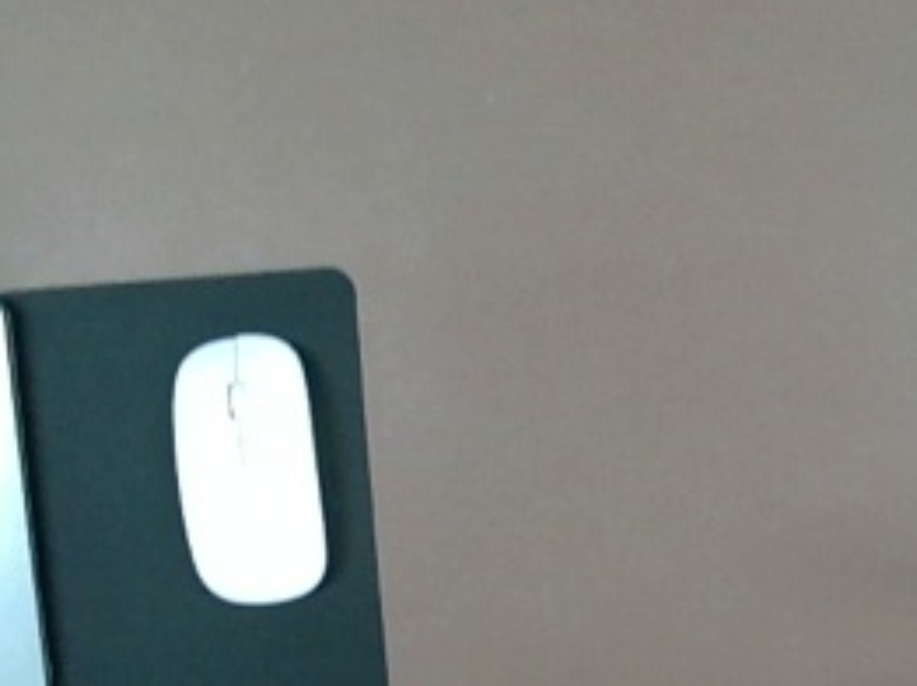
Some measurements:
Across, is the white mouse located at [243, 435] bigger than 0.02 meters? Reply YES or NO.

YES.

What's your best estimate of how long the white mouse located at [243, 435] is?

Measured end to end, the white mouse located at [243, 435] is approximately 0.113 meters.

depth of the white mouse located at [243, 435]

From the viewpoint of this photo, the white mouse located at [243, 435] is 0.575 meters away.

